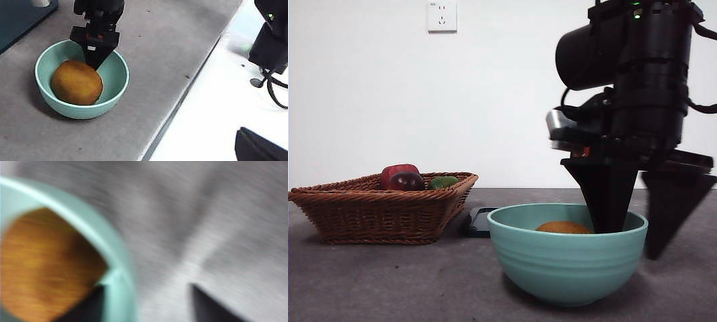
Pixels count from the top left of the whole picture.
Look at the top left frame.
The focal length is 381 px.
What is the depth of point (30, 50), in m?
0.580
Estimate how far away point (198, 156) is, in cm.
47.4
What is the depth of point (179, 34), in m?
0.645
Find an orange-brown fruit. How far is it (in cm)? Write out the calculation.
Position in the image: (78, 82)
Edge pixels: (53, 75), (102, 91)
Size in pixels = √((102 − 53)² + (91 − 75)²) = 52 px
True size ≈ 6.7 cm
Distance from the camera = focal length × true size ÷ size in pixels = 381 × 6.7 ÷ 52 = 49.1 cm
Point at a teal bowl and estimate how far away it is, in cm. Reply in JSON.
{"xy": [44, 94], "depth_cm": 47.2}
